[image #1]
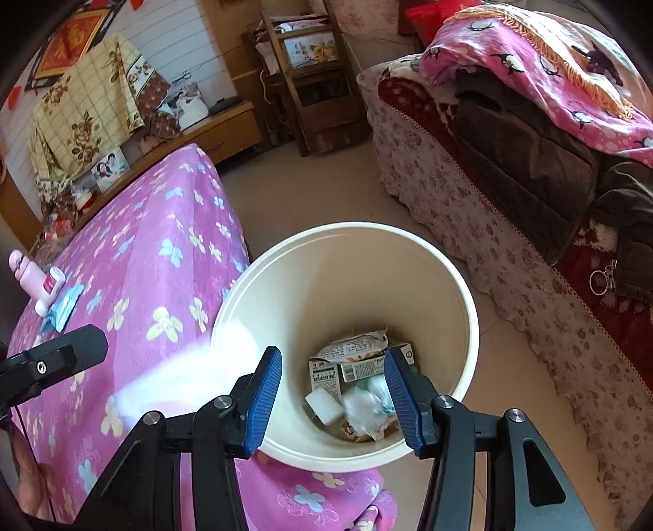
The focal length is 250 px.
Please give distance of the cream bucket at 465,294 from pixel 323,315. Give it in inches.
9.7 in
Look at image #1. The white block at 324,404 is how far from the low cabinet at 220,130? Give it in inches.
The distance is about 54.5 in.
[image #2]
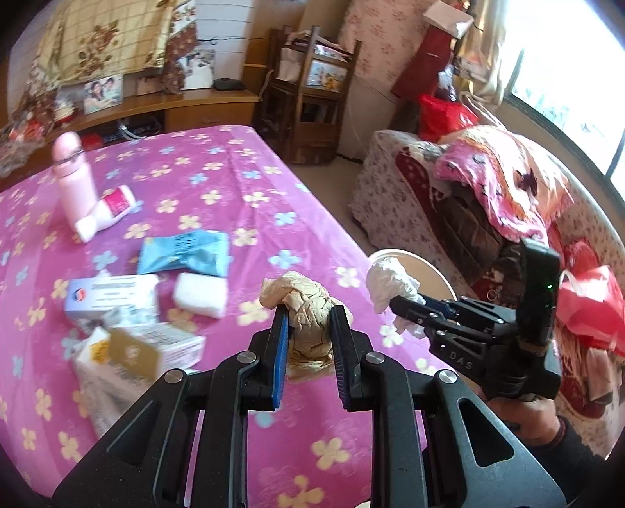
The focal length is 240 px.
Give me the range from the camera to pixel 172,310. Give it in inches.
Pixel 172,310 sits about 9.8 in away.
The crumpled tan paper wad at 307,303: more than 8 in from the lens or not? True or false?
False.
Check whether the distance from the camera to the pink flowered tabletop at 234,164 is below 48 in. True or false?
True.
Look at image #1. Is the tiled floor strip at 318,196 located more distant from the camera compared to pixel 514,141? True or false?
True.
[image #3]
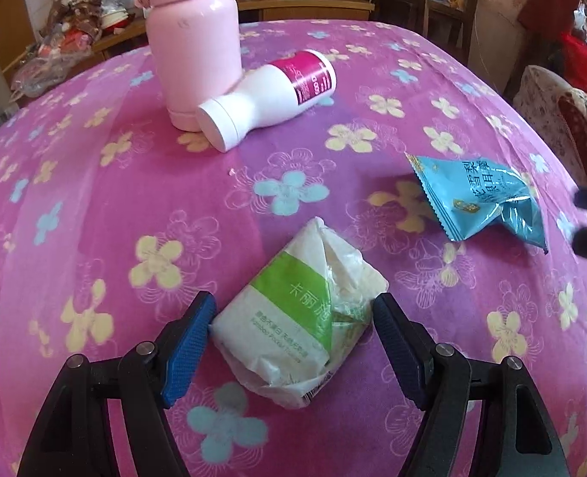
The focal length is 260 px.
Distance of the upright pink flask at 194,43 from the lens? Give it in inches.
Maybe 5.0 in.
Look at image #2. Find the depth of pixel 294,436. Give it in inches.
About 7.6 in.
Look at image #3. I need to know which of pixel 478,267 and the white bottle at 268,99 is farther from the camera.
I think the white bottle at 268,99.
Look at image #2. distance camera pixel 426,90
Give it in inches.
It's roughly 40.4 in from the lens.
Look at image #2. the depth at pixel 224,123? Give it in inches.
It's 48.2 in away.
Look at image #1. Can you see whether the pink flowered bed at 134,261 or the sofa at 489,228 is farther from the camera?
Farther: the sofa
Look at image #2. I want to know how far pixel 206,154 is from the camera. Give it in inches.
Estimated at 19.9 in.
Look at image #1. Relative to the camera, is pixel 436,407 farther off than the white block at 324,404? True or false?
False.
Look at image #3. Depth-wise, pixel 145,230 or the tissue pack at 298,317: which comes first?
Closer: the tissue pack at 298,317
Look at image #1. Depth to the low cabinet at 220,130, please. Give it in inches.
Approximately 42.1 in.
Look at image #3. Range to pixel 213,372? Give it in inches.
It's 4.3 in away.
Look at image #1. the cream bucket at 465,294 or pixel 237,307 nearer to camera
The nearer one is the cream bucket at 465,294.
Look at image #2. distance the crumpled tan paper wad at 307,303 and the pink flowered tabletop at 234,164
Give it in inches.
That's roughly 18.4 in.
